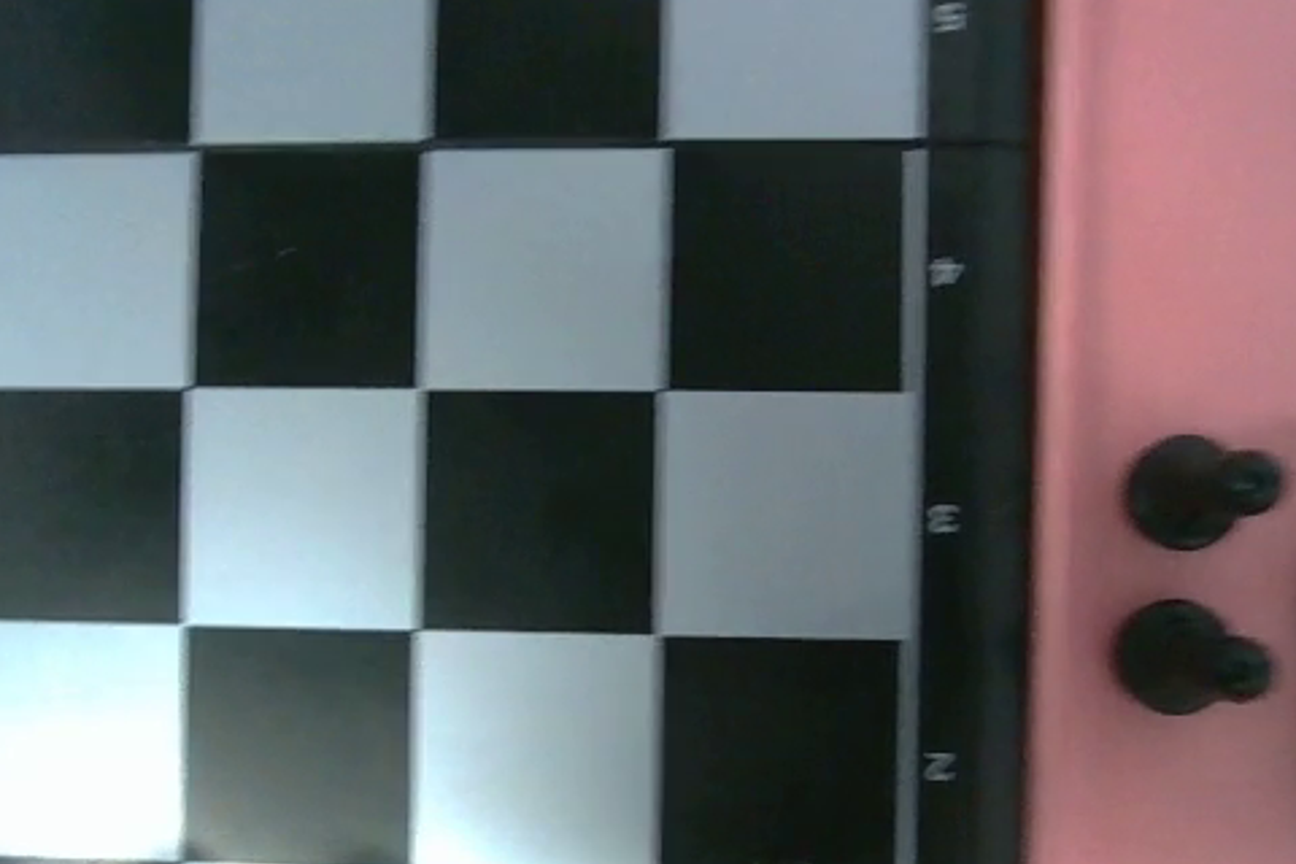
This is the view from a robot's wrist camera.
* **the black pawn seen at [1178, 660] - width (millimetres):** 14
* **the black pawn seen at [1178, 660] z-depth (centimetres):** 14
